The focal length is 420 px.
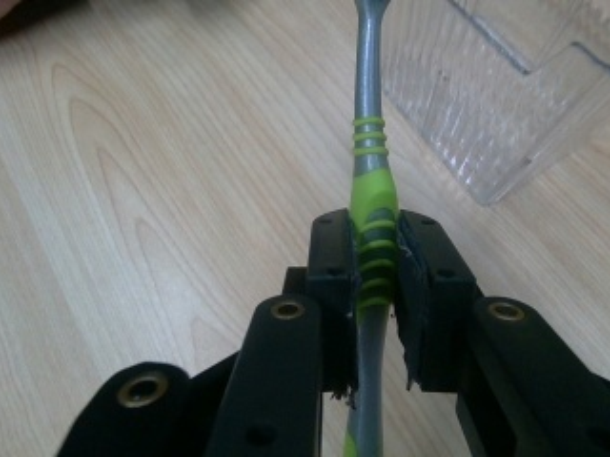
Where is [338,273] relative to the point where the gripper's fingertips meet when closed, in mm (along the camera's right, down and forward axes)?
(-10, 2, -33)

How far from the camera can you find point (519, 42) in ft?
0.727

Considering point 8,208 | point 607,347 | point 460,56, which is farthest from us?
point 8,208

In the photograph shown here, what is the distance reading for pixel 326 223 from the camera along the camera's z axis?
99 millimetres

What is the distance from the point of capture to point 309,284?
0.077 metres

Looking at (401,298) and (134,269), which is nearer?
(401,298)

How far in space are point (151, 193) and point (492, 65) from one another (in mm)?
168

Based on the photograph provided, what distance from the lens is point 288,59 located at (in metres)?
0.238

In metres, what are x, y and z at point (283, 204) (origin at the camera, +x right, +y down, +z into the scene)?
(-0.011, -0.012, 0.209)

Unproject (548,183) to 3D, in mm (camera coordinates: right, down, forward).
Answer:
(122, -23, 200)

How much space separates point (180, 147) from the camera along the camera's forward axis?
0.739ft

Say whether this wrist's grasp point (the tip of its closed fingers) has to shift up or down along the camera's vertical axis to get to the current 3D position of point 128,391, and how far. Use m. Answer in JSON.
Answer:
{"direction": "down", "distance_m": 0.017}

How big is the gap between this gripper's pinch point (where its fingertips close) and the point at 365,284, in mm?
15

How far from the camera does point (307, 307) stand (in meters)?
0.074

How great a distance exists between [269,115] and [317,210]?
0.062 meters

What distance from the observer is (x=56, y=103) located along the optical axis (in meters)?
0.242

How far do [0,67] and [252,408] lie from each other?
28.8cm

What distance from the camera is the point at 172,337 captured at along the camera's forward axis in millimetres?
192

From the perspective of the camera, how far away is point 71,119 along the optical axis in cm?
23.7

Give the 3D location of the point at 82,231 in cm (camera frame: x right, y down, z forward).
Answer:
(-11.1, 0.1, 21.4)

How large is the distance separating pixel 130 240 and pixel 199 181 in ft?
0.146

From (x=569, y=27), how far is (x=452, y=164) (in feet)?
0.284

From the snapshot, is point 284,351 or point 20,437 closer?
point 284,351

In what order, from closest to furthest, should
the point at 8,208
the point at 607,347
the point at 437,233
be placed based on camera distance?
the point at 437,233 < the point at 607,347 < the point at 8,208

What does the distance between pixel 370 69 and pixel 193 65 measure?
6.65 inches

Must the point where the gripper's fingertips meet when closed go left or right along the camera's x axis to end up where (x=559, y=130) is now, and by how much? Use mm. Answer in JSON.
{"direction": "right", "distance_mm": 65}

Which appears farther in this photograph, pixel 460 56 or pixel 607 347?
pixel 607 347
